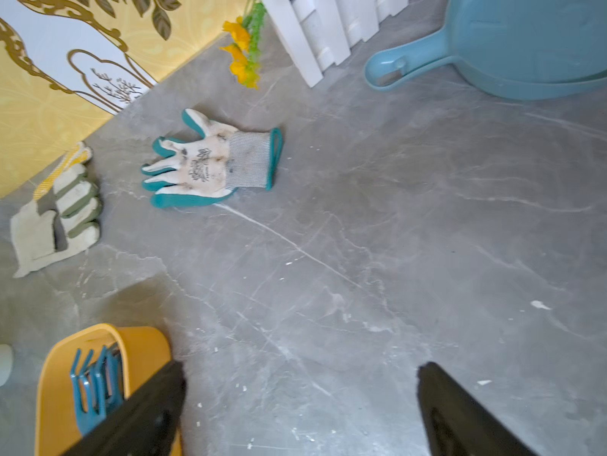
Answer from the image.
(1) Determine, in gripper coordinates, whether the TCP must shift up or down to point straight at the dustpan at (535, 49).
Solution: up
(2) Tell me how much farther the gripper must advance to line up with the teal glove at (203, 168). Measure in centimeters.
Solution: 26.7 centimeters
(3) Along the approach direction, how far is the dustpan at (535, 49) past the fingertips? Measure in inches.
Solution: 7.2 inches
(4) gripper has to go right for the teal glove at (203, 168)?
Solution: no
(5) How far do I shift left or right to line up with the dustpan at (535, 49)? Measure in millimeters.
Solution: right 190 millimeters
